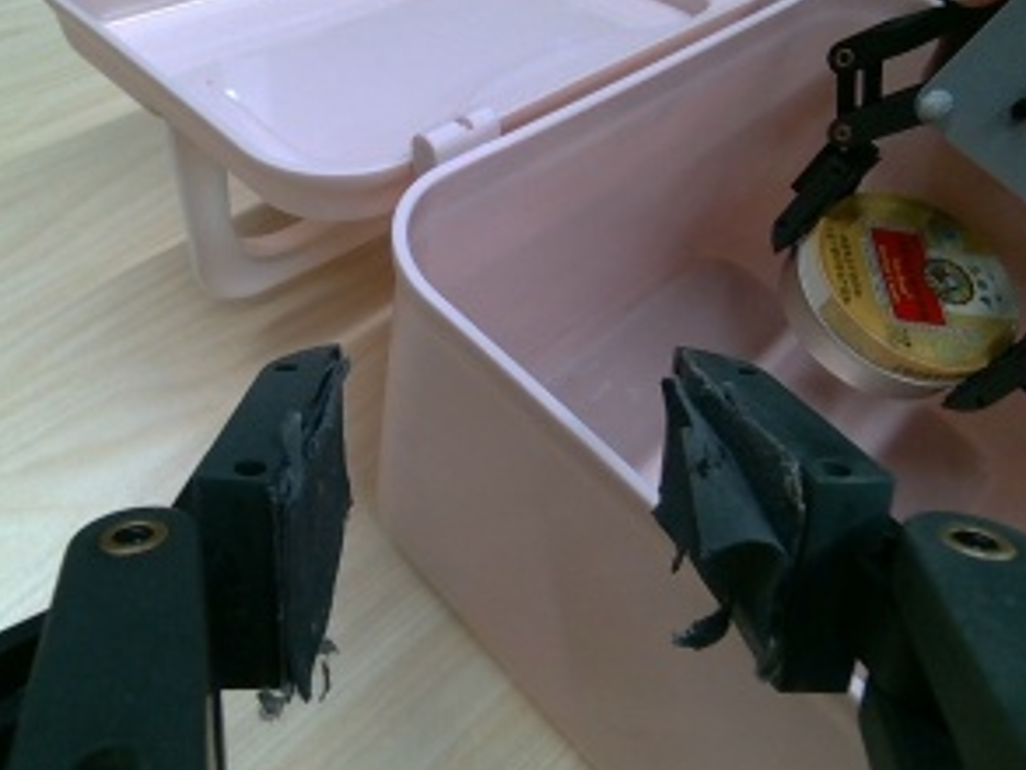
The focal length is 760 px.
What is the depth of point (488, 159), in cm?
16.9
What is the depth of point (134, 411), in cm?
26.1
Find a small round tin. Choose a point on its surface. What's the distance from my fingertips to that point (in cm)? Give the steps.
Where the fingertips would meet: pixel (509, 421), depth ≈ 11.4 cm
Small round tin: pixel (894, 285), depth ≈ 24.0 cm
Ahead = object depth − fingertip depth = 24.0 − 11.4 = 12.6 cm
Right of the fingertips ≈ 13.3 cm
Down from the fingertips ≈ -3.5 cm
Total distance = √(ahead² + right² + down²) = √(12.6² + 13.3² + (-3.5)²) = 18.7 cm
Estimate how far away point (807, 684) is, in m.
0.078
